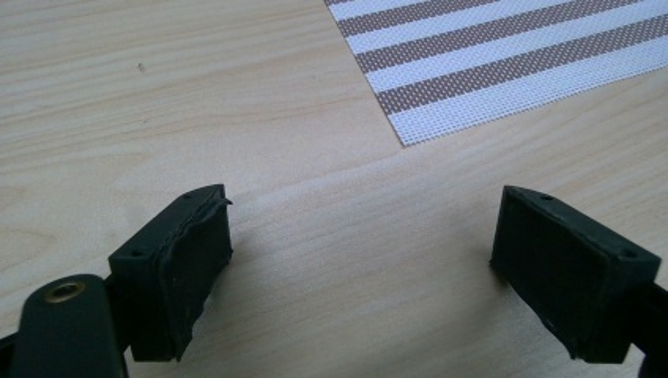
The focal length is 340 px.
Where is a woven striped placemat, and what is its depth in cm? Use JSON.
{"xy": [467, 60], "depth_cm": 14.0}
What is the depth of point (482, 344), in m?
0.092
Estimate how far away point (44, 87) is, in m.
0.134
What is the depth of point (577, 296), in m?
0.062
